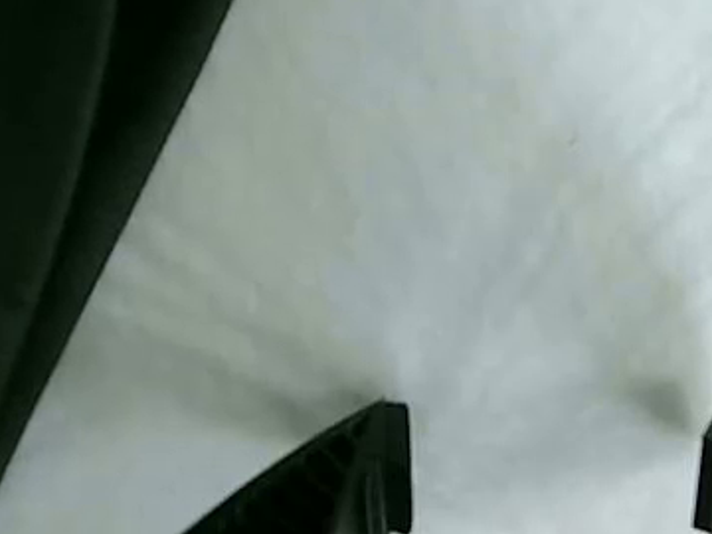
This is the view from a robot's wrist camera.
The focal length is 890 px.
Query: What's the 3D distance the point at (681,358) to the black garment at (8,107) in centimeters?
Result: Best guess: 9.4 centimetres.
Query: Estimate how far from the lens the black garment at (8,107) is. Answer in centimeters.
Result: About 11.6 centimetres from the camera.
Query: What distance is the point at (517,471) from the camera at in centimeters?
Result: 12.6 centimetres.
